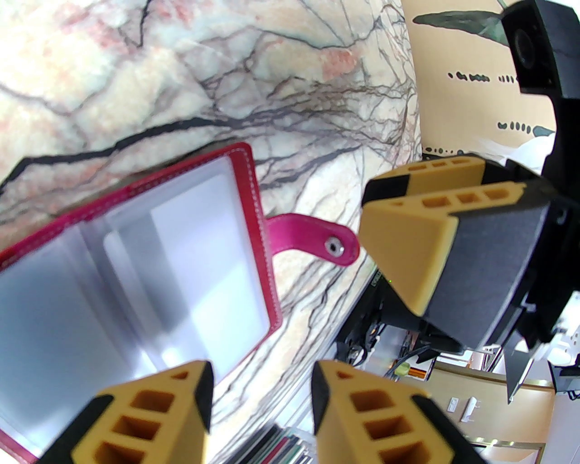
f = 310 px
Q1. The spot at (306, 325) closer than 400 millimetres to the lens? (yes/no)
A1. Yes.

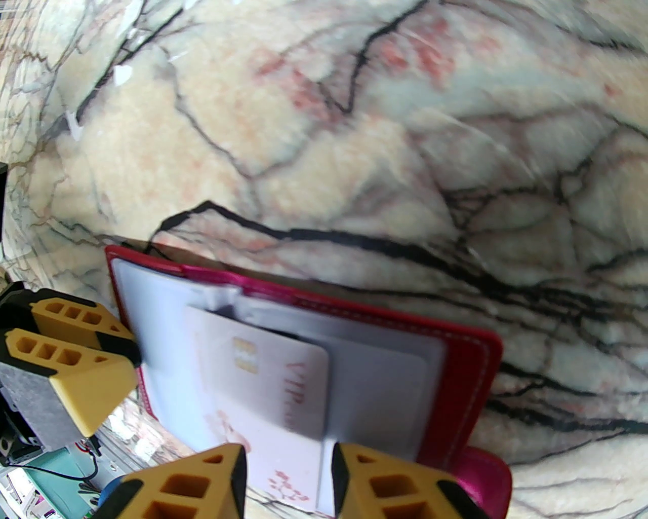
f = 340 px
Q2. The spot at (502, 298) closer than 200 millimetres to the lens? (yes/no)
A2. Yes.

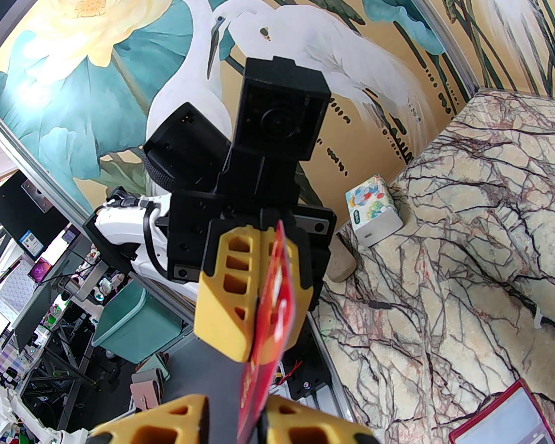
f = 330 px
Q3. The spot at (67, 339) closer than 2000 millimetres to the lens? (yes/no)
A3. No.

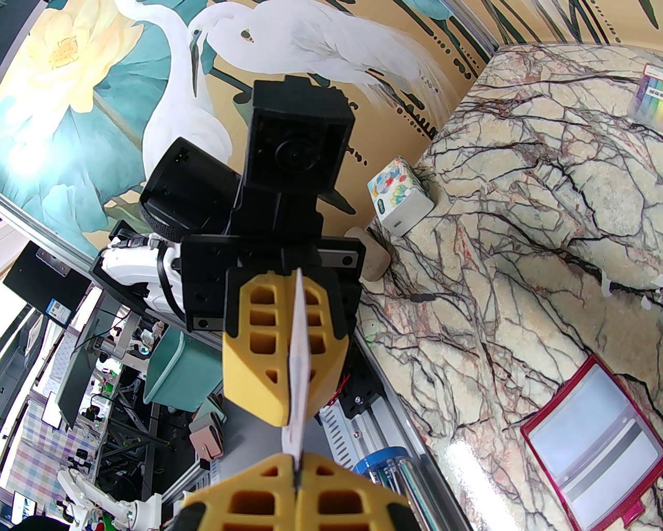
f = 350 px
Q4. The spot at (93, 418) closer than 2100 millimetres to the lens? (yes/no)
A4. No.

